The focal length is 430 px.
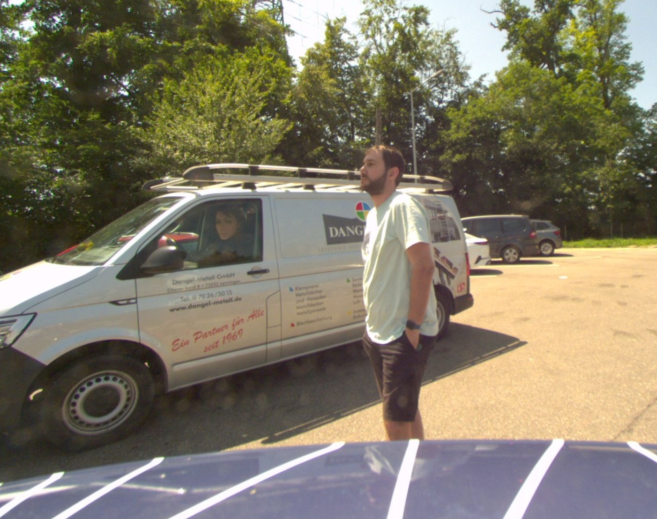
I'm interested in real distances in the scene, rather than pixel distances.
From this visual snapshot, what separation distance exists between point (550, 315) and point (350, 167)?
19.3 m

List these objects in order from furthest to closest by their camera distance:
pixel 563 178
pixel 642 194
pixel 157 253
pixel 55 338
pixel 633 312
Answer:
1. pixel 642 194
2. pixel 563 178
3. pixel 633 312
4. pixel 157 253
5. pixel 55 338

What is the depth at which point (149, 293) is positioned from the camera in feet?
10.9

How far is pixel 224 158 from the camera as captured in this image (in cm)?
1701

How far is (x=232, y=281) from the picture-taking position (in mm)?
4206

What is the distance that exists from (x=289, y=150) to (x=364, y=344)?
2257 centimetres

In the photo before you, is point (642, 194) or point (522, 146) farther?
point (642, 194)

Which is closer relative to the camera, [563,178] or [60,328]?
[60,328]

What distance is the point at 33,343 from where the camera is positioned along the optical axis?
3.26 metres

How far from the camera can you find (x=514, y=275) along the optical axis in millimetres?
11680

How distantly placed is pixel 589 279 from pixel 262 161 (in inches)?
489

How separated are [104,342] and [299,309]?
1.49m

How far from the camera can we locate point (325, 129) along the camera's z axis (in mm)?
24952

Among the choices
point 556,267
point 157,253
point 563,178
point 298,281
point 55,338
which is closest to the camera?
point 55,338

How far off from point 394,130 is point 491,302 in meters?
22.1

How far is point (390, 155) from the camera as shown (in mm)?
27048

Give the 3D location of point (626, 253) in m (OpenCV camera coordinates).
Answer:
(12.95, -0.20, 16.43)

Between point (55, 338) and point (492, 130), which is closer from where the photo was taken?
point (55, 338)

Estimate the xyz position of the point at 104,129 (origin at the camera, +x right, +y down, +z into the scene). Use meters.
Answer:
(-10.22, -6.24, 22.30)

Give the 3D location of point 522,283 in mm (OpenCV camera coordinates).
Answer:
(4991, 631, 10243)

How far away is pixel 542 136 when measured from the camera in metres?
24.3

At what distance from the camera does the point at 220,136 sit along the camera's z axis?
17.1 m

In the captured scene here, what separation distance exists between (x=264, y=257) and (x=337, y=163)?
22161mm
